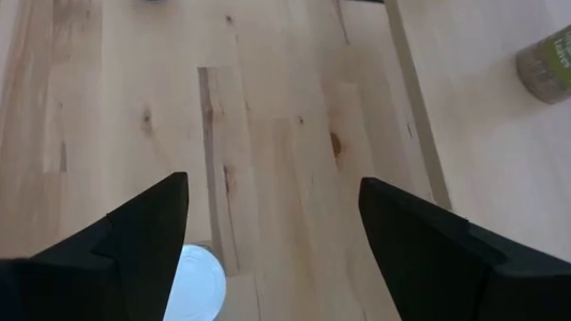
Would a small rightward step of the gripper, as seen by the wrist camera, shrink its side-to-side gap to the green-lidded oregano jar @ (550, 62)?
Answer:
Yes.
If the gripper moved right, as seen from its wrist camera, would that carry it toward the green-lidded oregano jar?
Answer:
Yes.
